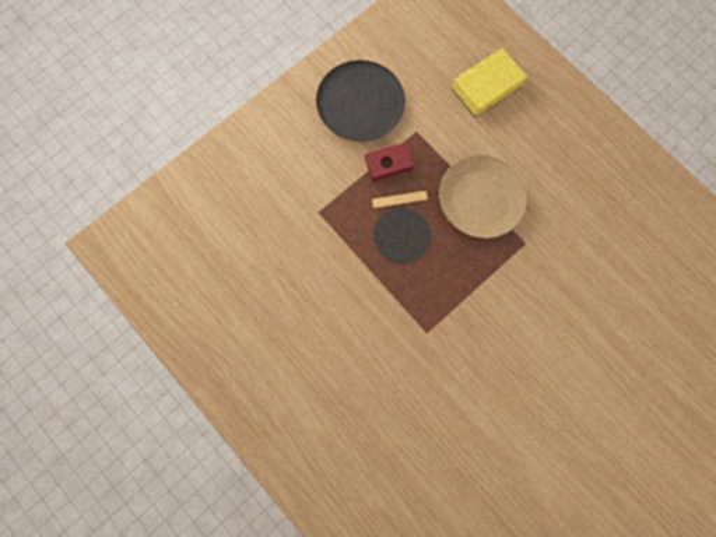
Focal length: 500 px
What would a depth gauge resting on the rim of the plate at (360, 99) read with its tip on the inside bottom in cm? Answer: Roughly 1.0 cm.
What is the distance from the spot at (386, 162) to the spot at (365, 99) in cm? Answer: Roughly 13.1 cm.
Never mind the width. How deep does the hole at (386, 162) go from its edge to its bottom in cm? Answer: Roughly 1.6 cm.
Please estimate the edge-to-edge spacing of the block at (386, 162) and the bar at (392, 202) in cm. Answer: Roughly 3.3 cm.
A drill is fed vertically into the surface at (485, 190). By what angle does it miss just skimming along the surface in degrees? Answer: Roughly 90°.
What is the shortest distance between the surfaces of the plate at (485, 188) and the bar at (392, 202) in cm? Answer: Roughly 2.5 cm.
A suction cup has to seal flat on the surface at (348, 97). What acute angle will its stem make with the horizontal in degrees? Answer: Roughly 90°.
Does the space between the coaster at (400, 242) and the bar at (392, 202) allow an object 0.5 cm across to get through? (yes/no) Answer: Yes.
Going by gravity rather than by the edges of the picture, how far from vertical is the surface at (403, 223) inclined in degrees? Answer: Roughly 90°.
